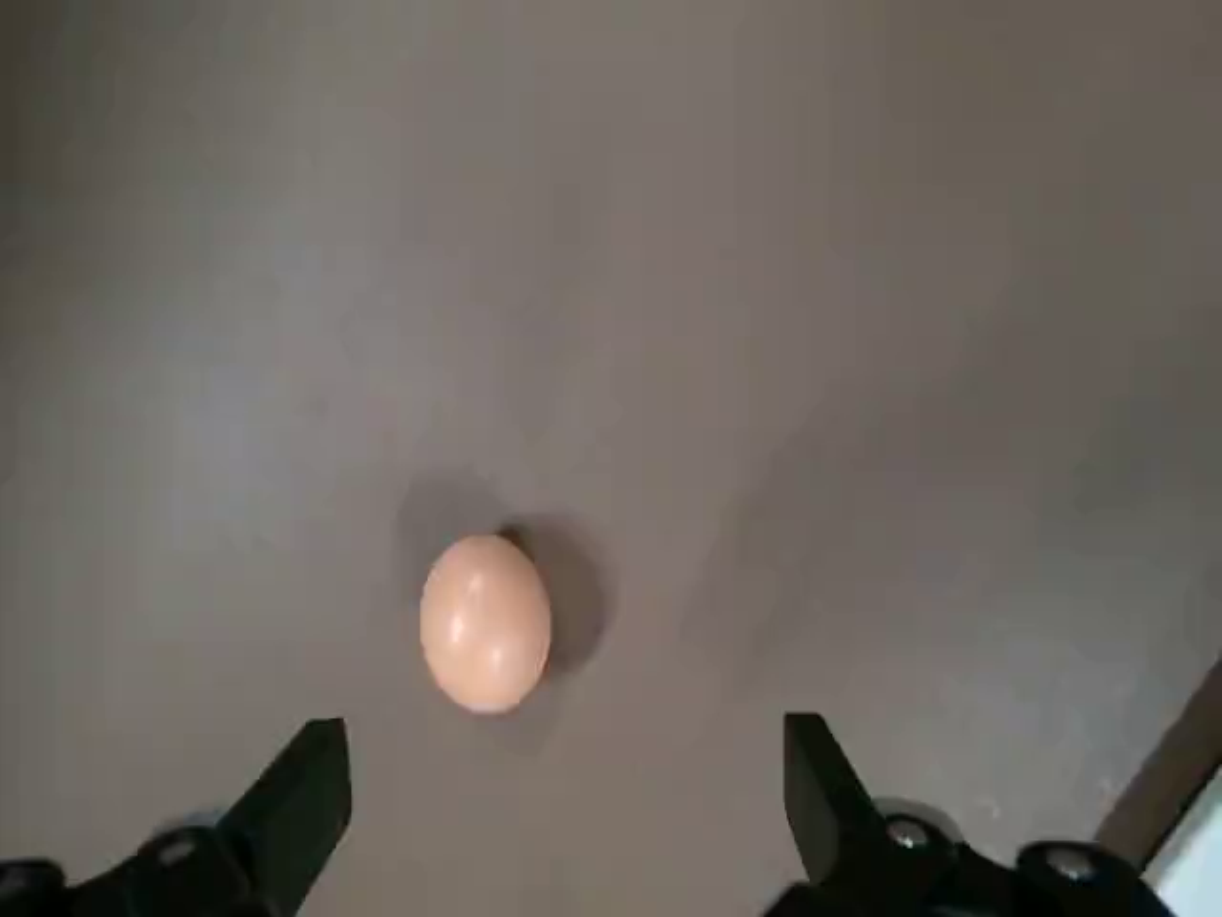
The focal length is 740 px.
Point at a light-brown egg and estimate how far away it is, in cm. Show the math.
Location: (485, 612)
Edge pixels: (485, 535), (485, 711)
Apparent span = 711 - 535 = 176 px
True span: about 5.4 cm
Depth = focal length * true span / apparent span = 740 * 5.4 / 176 = 22.7 cm
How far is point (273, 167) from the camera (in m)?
0.243
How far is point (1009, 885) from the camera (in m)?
0.093
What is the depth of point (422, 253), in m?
0.243
